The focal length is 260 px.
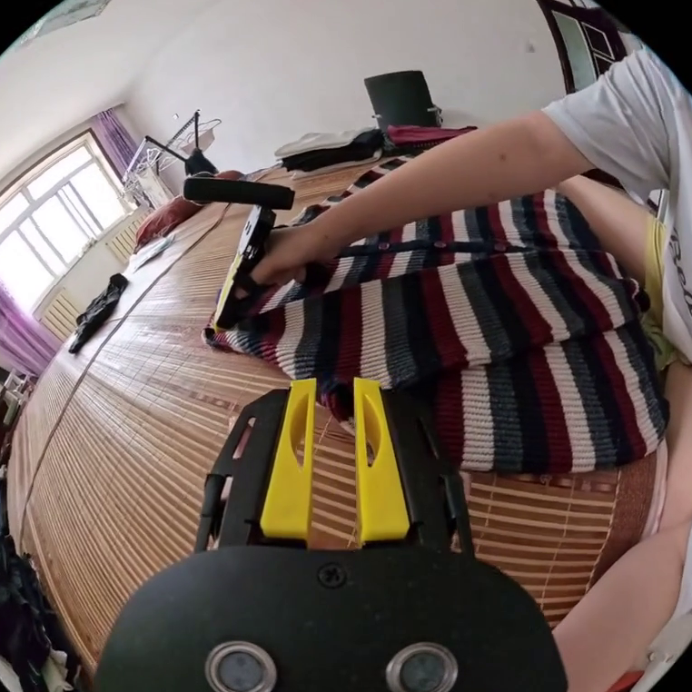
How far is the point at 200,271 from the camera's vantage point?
2.636ft

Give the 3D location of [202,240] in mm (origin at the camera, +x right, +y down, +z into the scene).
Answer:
(-650, -511, 1031)

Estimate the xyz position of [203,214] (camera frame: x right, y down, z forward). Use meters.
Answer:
(-0.870, -0.855, 1.359)

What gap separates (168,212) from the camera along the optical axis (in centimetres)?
145.2

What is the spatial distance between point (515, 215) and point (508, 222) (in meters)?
0.048

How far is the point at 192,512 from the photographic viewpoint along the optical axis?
28.8 cm

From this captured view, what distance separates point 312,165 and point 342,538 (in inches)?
54.58

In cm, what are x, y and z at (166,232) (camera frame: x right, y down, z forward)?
(-124.2, -85.3, 145.7)

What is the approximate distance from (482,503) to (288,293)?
515 millimetres

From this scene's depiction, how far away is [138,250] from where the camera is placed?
63.52 inches

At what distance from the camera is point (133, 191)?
3006mm

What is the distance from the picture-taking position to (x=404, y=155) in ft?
3.094

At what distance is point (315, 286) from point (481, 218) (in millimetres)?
463

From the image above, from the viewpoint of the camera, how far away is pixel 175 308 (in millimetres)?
692

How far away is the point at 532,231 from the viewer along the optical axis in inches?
20.01

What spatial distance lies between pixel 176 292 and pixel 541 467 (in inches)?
40.55

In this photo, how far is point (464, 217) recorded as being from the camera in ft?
1.942
